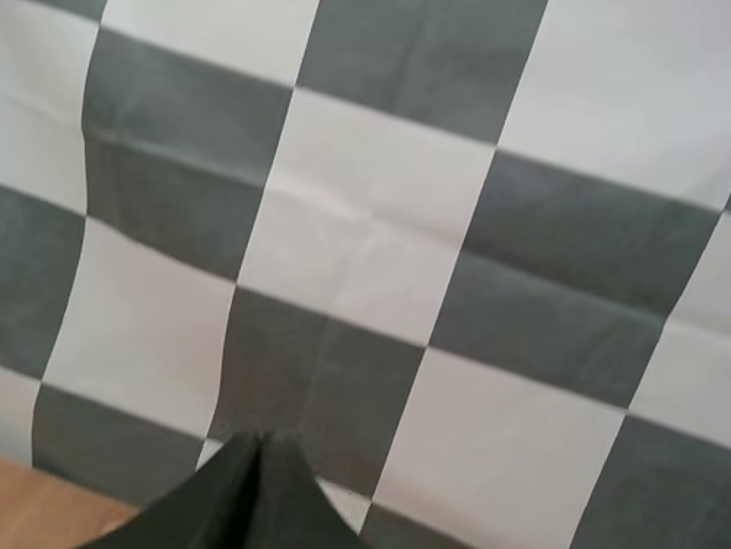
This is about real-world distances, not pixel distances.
Straight-line distance, the spot at pixel (488, 446) to the spot at pixel (174, 180)?
The distance is about 32.6 centimetres.

please estimate depth for the spot at pixel (174, 180)
Approximately 44.2 centimetres.

camera to the spot at pixel (679, 513) distance pls
It's about 43.6 centimetres away.

